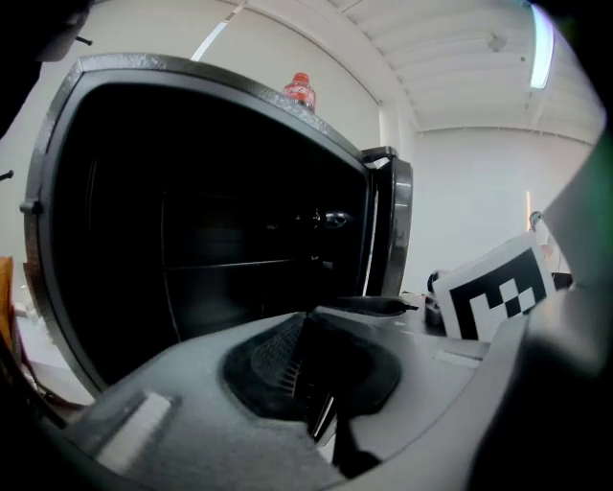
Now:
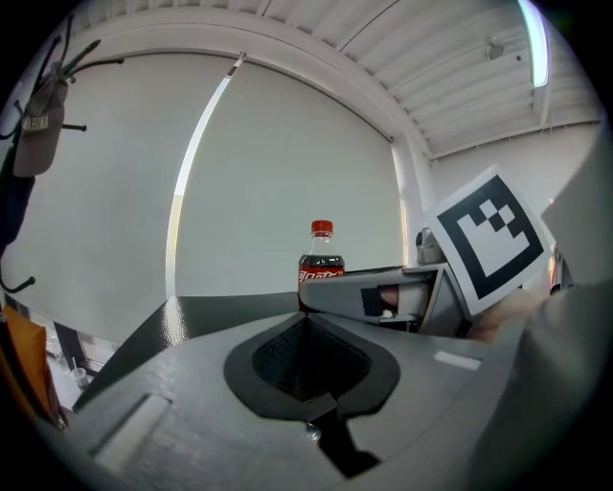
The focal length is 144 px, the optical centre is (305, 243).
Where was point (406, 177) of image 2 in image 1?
[390, 141]
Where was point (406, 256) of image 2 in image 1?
hidden
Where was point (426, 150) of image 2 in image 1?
[414, 121]
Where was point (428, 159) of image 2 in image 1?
[414, 131]
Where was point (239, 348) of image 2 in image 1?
on the gripper
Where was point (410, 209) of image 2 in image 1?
hidden
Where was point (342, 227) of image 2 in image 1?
hidden
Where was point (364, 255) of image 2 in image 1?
hidden
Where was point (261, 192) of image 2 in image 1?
hidden
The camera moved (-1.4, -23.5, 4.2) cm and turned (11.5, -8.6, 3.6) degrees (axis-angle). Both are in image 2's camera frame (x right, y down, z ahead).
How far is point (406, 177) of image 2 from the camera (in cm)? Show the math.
In image 1: (390, 141)
Lens distortion: too large to triangulate
Estimated depth ≈ 132.3 cm
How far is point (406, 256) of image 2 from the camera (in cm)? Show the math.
In image 1: hidden, so can't triangulate
Estimated depth ≈ 130.6 cm
